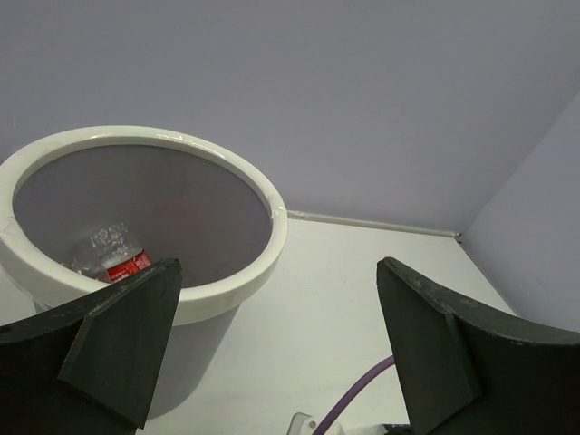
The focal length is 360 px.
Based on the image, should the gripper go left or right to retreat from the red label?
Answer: right
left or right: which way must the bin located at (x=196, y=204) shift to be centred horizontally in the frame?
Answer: right
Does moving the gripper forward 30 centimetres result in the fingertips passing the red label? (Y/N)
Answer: Y
